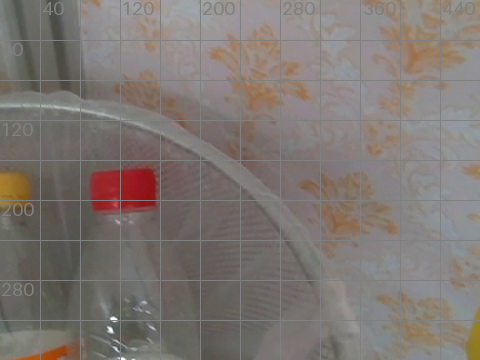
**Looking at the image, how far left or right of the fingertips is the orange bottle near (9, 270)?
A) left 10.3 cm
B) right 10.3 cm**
A

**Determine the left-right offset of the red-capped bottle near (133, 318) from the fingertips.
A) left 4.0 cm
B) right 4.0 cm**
A

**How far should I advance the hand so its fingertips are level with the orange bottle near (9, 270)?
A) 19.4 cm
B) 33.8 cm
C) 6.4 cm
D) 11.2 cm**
D

